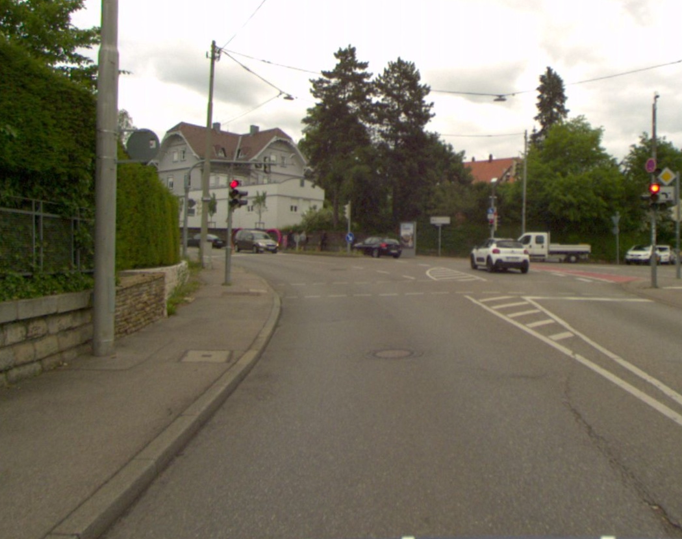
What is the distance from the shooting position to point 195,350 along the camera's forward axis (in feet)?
28.5

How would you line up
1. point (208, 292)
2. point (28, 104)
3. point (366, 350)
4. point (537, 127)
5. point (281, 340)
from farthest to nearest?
point (537, 127) > point (208, 292) > point (281, 340) > point (366, 350) > point (28, 104)

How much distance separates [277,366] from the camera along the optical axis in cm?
815

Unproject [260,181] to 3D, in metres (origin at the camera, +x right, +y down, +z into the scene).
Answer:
(-9.46, -11.10, 75.43)

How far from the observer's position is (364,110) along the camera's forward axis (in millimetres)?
48926

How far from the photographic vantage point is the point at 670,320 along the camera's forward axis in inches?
440

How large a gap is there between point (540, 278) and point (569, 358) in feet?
48.1

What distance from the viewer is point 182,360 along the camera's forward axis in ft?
26.3

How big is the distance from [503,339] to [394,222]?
135 ft

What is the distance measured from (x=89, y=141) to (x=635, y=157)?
5151 centimetres

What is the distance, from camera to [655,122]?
17.0 meters

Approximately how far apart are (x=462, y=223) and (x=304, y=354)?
3898 cm

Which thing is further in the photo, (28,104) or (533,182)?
(533,182)

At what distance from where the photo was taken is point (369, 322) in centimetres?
1174

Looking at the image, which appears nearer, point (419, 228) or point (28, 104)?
point (28, 104)

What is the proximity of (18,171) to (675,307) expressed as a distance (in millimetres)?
13198

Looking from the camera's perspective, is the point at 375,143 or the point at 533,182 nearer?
the point at 533,182

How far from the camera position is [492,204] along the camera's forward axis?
146ft

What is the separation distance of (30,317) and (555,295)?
12924 millimetres

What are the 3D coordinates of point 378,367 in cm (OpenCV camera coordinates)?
(56, 127, 783)

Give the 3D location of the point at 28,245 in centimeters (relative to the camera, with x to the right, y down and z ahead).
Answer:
(-324, -27, 673)

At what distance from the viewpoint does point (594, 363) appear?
287 inches

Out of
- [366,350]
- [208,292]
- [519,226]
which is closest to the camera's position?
[366,350]
